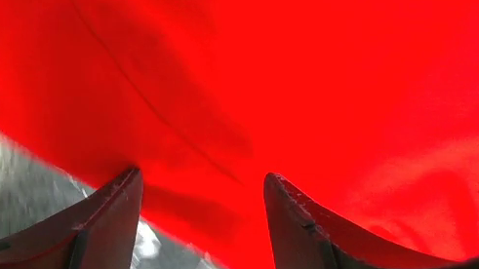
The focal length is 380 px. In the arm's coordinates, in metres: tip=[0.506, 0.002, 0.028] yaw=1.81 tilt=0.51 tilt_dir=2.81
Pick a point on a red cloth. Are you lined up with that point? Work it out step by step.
Red cloth: at (216, 40)
Spot straight below the gripper: (193, 162)
Gap right in the picture ≈ 0.008 m
Gap up in the picture ≈ 0.051 m
Picture right, in the arm's axes = (cos(yaw), sin(yaw)) = (cos(1.81), sin(1.81)) = (-0.237, 0.972)
Picture up, in the arm's axes = (-sin(yaw), cos(yaw)) = (-0.972, -0.237)
Move = gap right × picture right + gap up × picture up = 0.008 × (-0.237, 0.972) + 0.051 × (-0.972, -0.237) = (-0.051, -0.004) m
Goal = tip + move = (0.506, 0.002) + (-0.051, -0.004) = (0.455, -0.002) m
Distance to move = √((-0.051)² + (-0.004)²) = 0.051 m
Lined up (within 0.02 m)? 0.051 ≥ 0.02, so no
